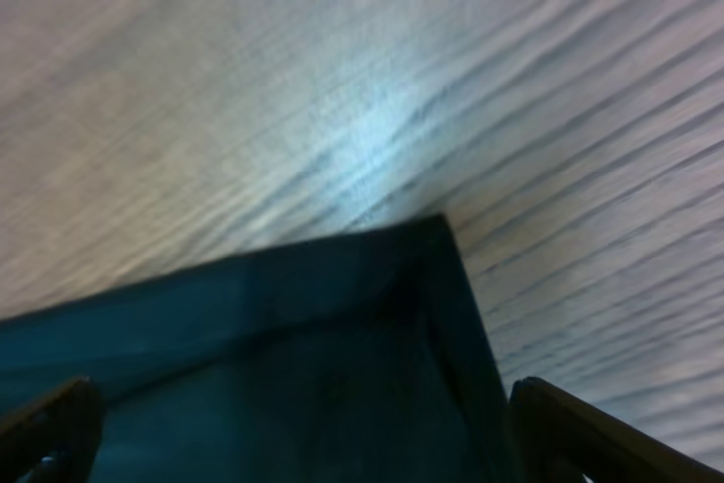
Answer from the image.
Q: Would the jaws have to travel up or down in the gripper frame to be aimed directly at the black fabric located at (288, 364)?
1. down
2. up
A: 1
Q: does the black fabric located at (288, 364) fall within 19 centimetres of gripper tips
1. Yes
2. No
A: 1
